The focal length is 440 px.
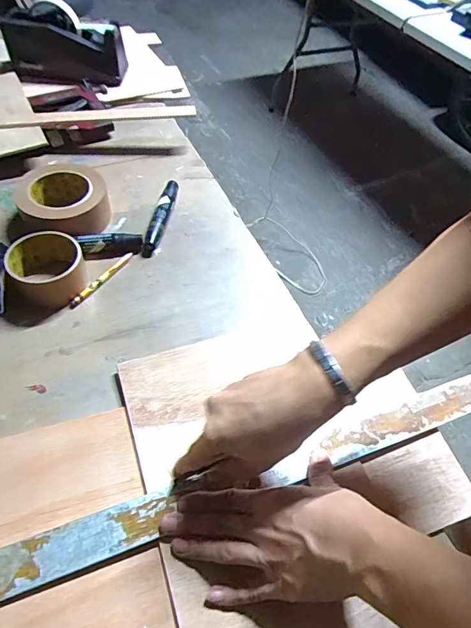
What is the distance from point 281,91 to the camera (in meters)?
2.247

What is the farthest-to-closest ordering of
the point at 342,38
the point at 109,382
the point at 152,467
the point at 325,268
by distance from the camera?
the point at 342,38 → the point at 325,268 → the point at 109,382 → the point at 152,467

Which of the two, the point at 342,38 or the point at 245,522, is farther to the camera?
the point at 342,38

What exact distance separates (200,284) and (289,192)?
1.332 m

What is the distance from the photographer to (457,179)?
204.5cm

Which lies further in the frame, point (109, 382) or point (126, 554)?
point (109, 382)

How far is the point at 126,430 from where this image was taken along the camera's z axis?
0.442 metres

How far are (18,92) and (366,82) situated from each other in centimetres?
224.7

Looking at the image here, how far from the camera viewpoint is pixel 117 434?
17.31 inches

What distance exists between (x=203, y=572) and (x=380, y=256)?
58.60 inches

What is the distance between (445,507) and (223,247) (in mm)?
403

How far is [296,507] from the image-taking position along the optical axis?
13.41 inches

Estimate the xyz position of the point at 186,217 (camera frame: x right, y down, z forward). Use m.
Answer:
(-0.072, -0.141, 0.634)

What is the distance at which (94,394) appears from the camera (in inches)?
18.39

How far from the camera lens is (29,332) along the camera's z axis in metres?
0.506

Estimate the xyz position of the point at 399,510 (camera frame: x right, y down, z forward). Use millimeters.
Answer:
(156, 186, 416)

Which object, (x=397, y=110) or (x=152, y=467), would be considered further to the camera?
(x=397, y=110)

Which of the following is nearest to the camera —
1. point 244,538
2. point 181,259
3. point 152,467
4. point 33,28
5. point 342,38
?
point 244,538

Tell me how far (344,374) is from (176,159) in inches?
21.01

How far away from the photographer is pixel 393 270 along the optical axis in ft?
5.251

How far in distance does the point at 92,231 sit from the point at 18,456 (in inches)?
11.44

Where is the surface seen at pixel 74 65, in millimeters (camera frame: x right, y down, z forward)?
(-314, -487, 841)

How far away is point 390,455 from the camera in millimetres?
442
